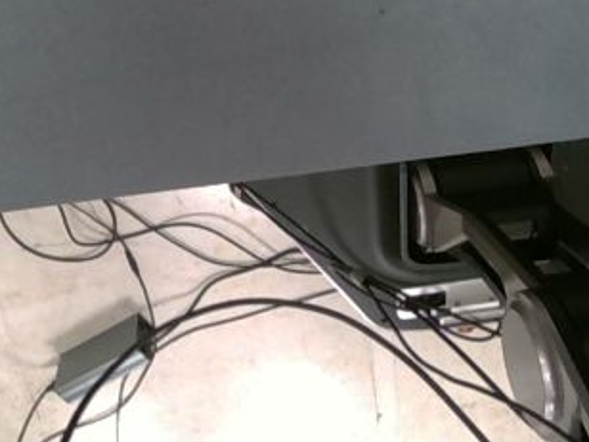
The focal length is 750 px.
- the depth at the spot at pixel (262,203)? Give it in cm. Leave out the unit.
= 97.1
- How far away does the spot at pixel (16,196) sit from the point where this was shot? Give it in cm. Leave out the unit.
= 30.5
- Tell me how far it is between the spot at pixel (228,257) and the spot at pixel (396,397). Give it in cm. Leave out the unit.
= 46.2
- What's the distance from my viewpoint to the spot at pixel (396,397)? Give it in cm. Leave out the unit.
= 151.5
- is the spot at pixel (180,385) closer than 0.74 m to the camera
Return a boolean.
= false
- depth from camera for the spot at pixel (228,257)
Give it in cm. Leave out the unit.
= 133.0
